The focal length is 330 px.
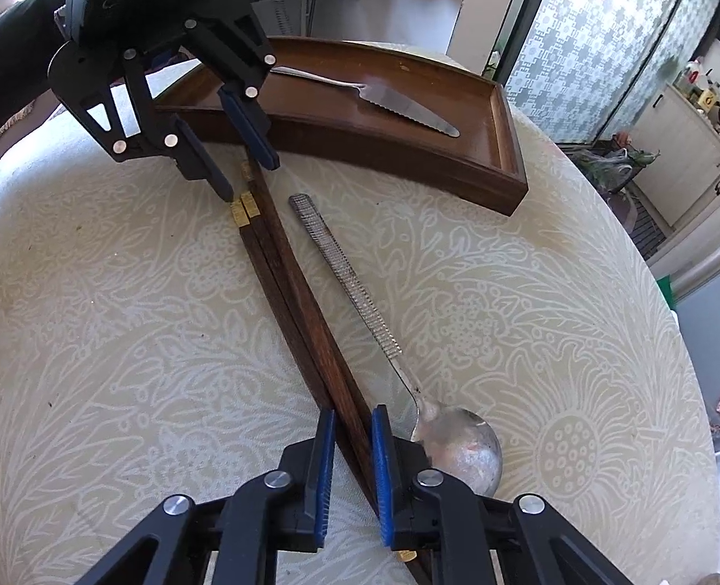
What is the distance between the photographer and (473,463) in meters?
0.12

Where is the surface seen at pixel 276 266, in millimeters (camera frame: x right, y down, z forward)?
(-40, -13, 157)

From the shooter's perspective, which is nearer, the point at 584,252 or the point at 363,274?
the point at 363,274

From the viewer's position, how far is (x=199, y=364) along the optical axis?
0.13m

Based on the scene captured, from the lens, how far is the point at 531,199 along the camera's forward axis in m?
0.22

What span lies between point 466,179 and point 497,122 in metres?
0.11

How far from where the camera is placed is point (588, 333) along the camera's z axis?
0.559 feet

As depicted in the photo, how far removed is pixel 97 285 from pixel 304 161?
0.15 meters

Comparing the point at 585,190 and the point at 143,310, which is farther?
the point at 585,190

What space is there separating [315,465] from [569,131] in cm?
155.6

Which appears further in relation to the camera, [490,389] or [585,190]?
[585,190]

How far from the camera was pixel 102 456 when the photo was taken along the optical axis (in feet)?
0.34

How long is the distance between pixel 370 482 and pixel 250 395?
6.2 cm

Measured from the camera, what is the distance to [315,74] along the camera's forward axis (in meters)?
0.26

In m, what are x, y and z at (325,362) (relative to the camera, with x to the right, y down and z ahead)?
(-0.014, 0.029, 0.135)

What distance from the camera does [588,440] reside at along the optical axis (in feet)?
0.45

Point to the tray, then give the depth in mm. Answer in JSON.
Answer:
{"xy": [506, 142], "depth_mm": 218}

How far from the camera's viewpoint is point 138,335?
135 mm
